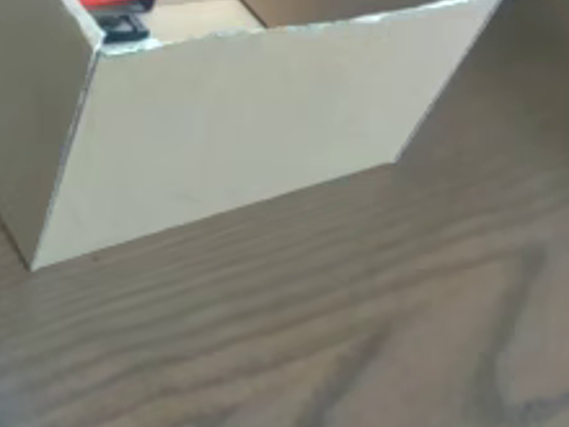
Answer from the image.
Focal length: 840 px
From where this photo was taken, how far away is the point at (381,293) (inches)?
13.5 inches
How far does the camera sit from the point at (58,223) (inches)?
10.7 inches
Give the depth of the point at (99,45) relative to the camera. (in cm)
21.8 centimeters
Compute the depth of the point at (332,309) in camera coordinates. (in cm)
32.8 centimeters
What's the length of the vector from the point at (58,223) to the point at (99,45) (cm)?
7.6 centimeters
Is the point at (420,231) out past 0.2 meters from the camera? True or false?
true
